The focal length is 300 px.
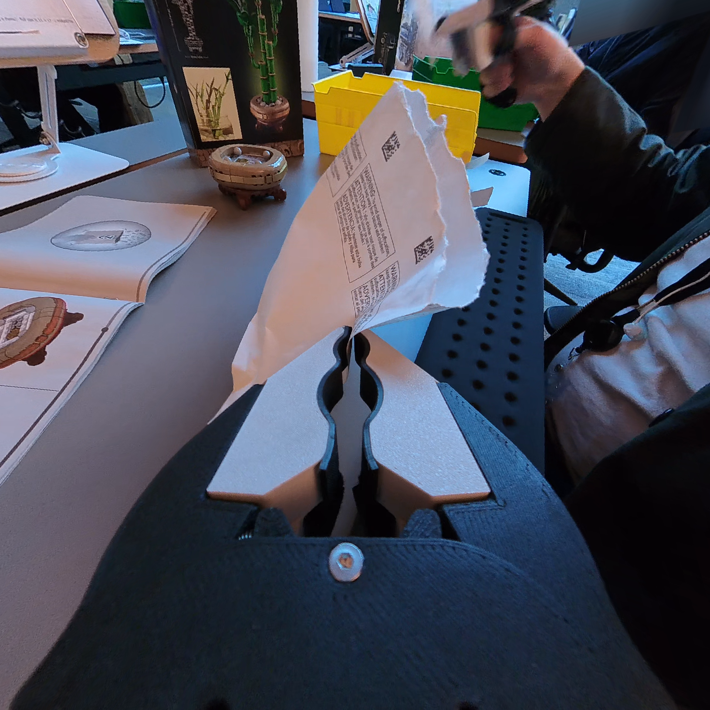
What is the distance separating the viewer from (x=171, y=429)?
199 millimetres

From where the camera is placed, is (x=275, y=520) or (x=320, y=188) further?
(x=320, y=188)

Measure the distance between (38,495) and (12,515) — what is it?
0.012 metres

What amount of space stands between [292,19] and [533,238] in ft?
1.543

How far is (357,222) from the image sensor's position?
0.474 ft

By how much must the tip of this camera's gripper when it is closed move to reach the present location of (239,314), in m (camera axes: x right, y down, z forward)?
(-0.106, -0.024, 0.124)

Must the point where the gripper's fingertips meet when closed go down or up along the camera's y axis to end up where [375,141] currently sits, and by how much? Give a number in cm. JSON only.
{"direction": "up", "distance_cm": 8.6}

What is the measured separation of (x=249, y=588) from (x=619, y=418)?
0.300 metres

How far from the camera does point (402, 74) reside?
1.013m

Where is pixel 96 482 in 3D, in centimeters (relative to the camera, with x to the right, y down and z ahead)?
(-15.1, 7.5, 17.4)

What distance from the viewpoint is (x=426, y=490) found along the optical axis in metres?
0.065

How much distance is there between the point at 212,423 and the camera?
8.2 centimetres

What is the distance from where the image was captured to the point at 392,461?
2.80 inches

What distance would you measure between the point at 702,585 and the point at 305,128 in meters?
0.880

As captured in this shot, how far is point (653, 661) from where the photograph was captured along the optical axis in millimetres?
156

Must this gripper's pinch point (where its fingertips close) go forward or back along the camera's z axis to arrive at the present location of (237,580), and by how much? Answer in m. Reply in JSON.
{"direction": "back", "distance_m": 0.105}

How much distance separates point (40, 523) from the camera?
159 millimetres

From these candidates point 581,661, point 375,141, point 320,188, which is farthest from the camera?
point 320,188

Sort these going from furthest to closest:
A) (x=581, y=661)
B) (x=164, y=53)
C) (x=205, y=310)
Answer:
1. (x=164, y=53)
2. (x=205, y=310)
3. (x=581, y=661)

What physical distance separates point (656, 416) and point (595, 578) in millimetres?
241

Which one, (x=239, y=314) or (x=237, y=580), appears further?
(x=239, y=314)

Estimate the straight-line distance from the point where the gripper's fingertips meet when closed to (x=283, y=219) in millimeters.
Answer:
313

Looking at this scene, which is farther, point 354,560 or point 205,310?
point 205,310

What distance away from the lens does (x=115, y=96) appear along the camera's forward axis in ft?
5.864

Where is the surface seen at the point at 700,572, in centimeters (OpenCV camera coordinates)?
(17.2, 10.8, 14.8)

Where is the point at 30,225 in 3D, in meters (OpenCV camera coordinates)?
(-0.360, -0.144, 0.331)

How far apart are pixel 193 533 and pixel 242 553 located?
1.4cm
